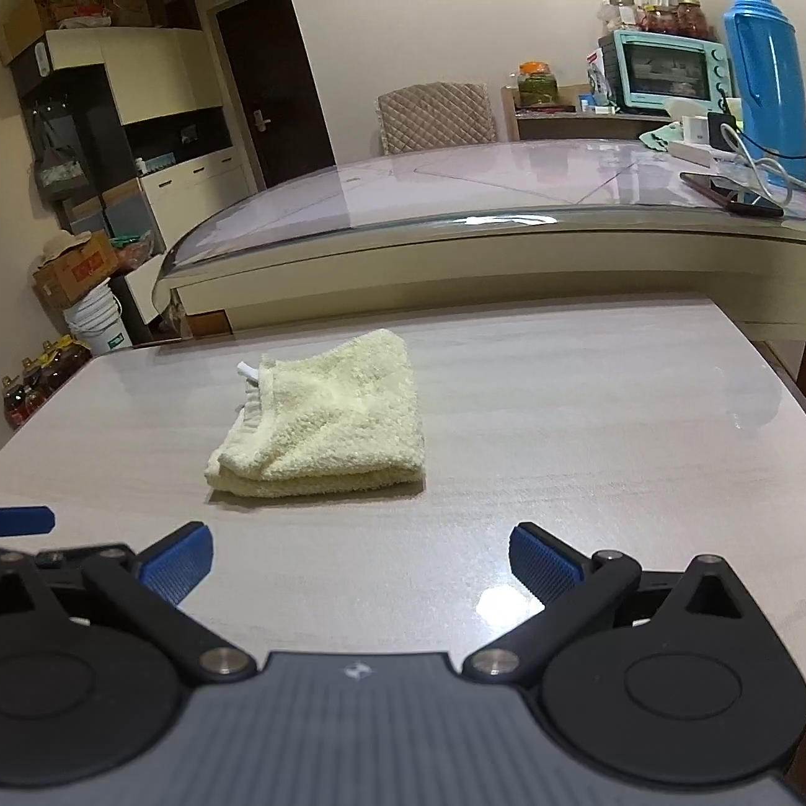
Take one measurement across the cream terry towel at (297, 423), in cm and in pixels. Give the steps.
True span ~ 13.8 cm
Opposite edges: (226, 436), (417, 402)
Span in pixels = sqrt((417 - 226)**2 + (436 - 402)**2) = 194 px
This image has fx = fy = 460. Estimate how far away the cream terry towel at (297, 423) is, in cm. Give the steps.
Depth = focal length * true span / span in pixels = 460 * 13.8 / 194 = 32.7 cm
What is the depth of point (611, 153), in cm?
62.2
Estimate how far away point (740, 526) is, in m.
0.178
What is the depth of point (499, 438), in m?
0.281
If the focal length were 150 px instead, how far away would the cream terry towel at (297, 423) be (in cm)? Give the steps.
Depth = focal length * true span / span in pixels = 150 * 13.8 / 194 = 10.7 cm
